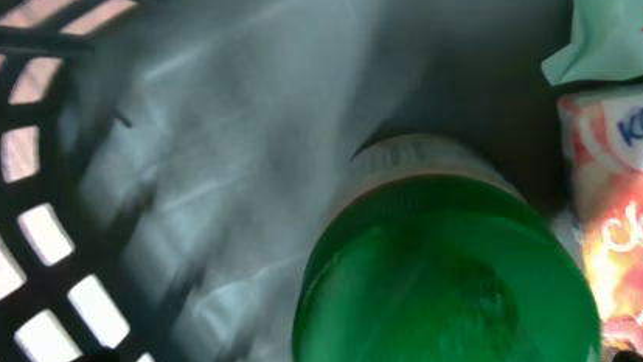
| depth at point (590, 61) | 13.9 cm |
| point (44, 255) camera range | 16.7 cm |
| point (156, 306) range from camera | 19.7 cm |
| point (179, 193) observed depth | 19.0 cm |
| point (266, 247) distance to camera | 19.3 cm |
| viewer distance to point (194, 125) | 18.3 cm |
